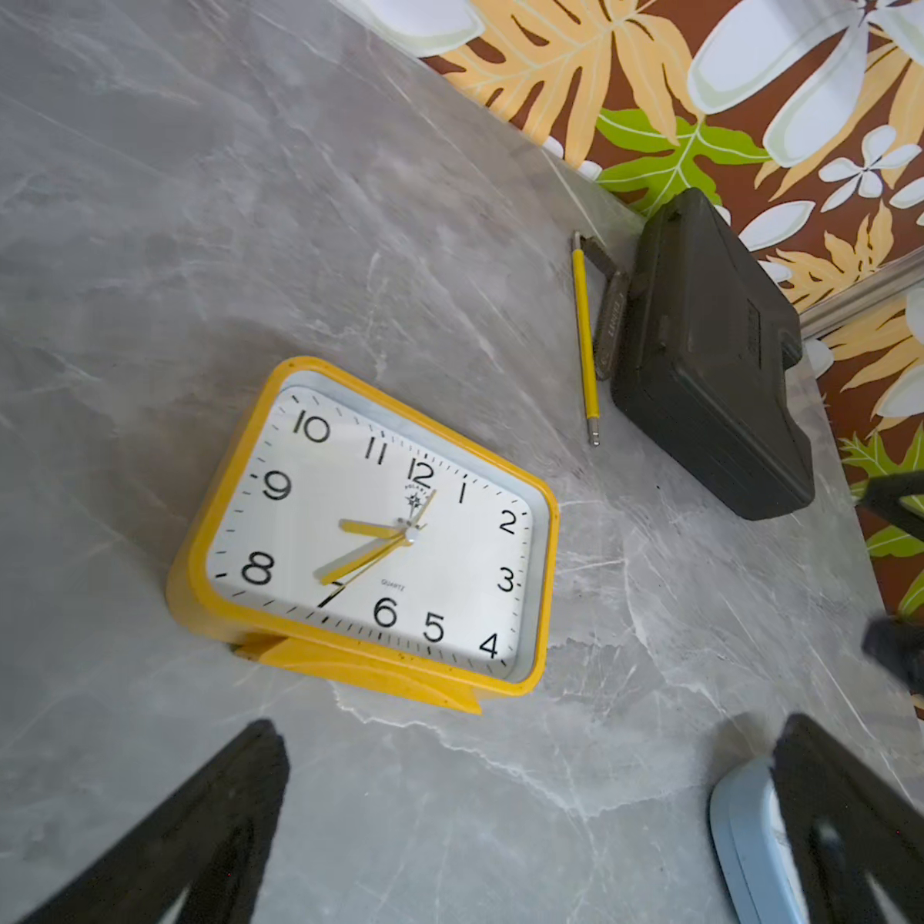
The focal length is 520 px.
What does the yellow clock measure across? 5.8 inches
